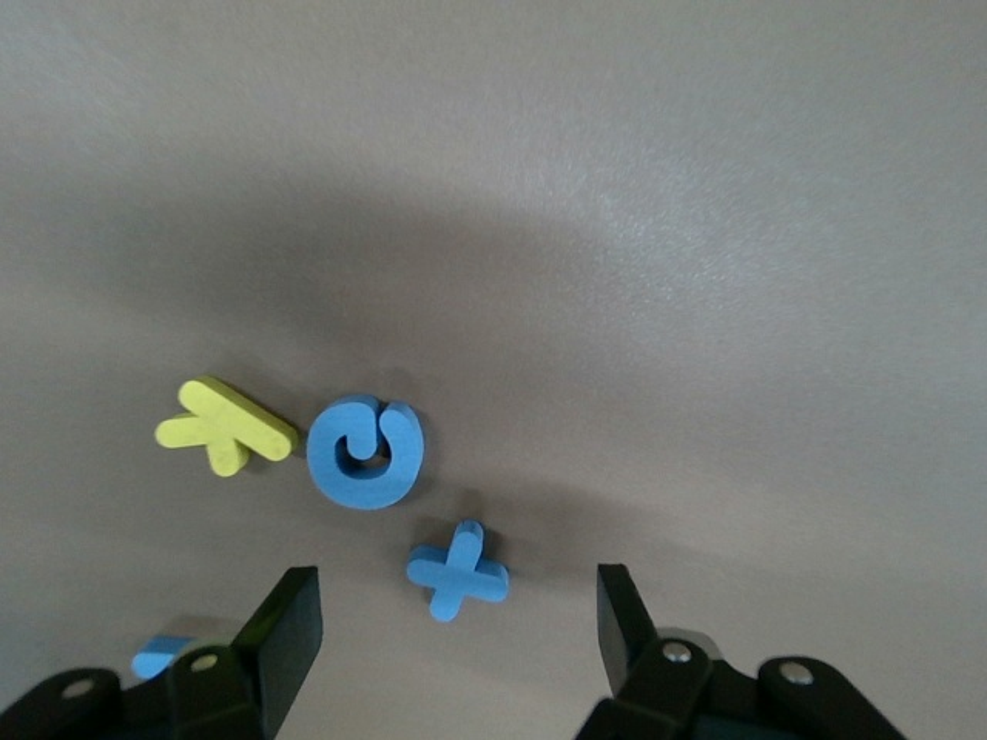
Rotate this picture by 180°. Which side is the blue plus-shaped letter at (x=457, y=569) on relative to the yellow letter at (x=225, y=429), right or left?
left
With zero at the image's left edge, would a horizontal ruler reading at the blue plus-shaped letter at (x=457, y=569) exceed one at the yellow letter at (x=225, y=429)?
yes
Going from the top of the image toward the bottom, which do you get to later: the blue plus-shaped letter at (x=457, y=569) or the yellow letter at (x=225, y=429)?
the blue plus-shaped letter
